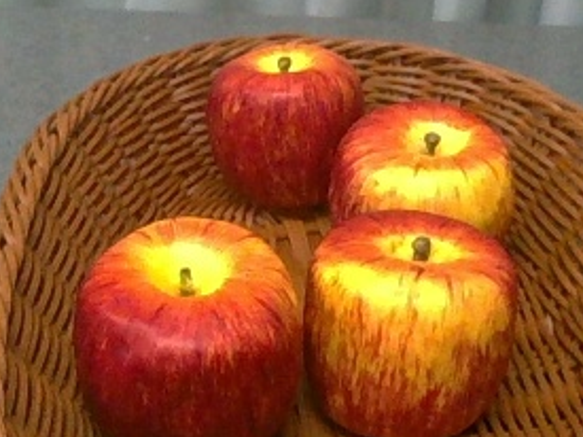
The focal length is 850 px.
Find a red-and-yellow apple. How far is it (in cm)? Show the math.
Pixel: (287, 100)
Endpoints: (245, 196), (309, 43)
Size in pixels = √((309 − 245)² + (196 − 43)²) = 166 px
True size ≈ 7.3 cm
Depth = focal length × true size ÷ size in pixels = 850 × 7.3 ÷ 166 = 37.4 cm
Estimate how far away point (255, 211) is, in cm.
38.1
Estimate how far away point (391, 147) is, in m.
0.32
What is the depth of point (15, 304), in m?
0.26
